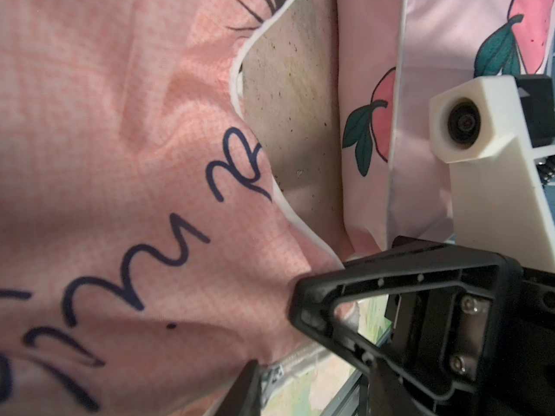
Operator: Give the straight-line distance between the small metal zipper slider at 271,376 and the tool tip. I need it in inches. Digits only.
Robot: 0.8
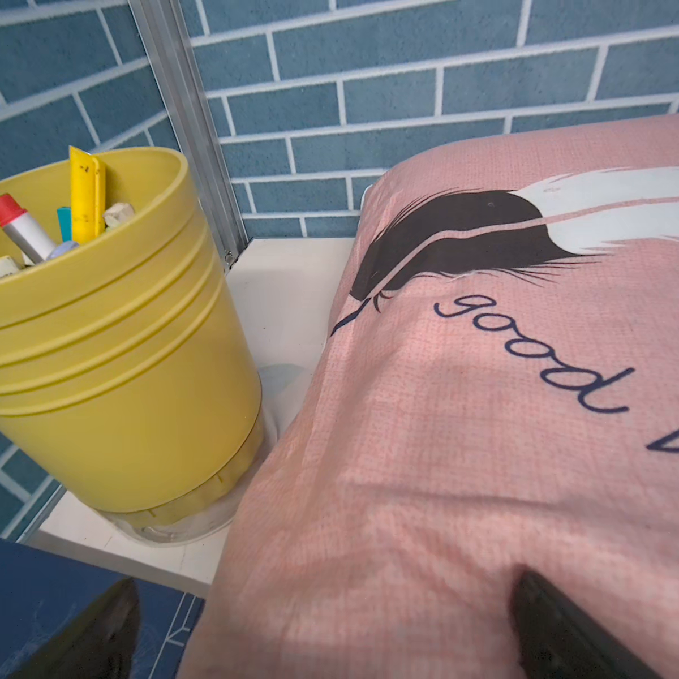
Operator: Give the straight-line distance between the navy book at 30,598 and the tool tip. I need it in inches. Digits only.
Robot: 8.8
